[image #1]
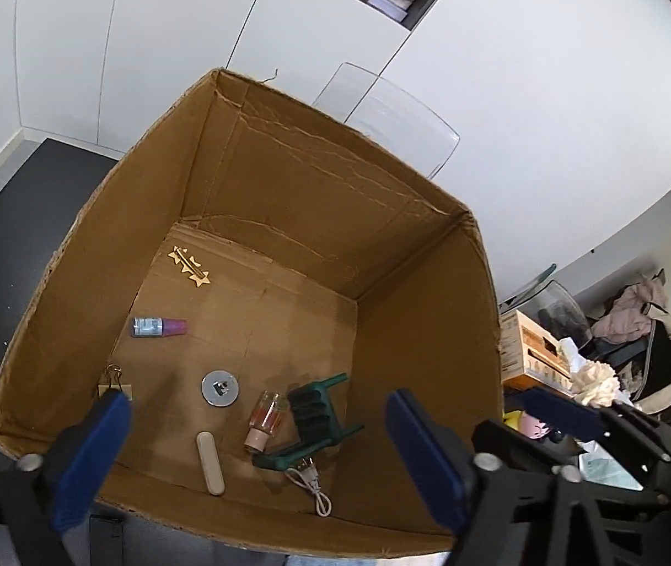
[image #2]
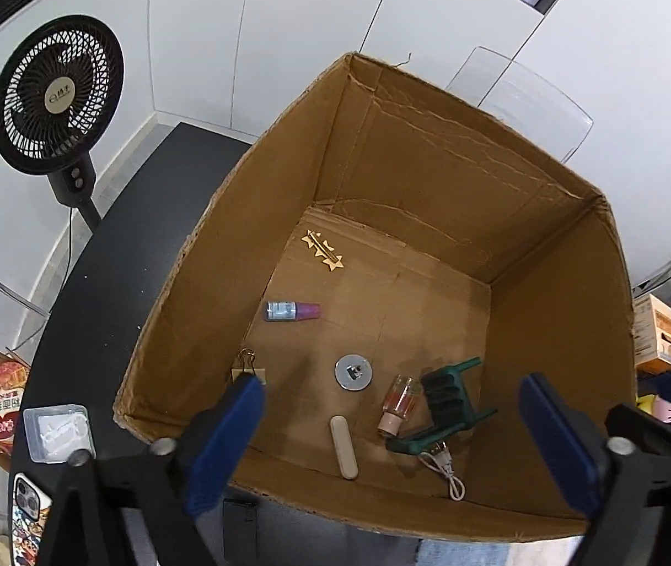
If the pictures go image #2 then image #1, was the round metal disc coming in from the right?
yes
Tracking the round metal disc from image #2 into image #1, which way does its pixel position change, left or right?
left
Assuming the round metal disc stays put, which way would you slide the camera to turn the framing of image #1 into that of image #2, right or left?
left
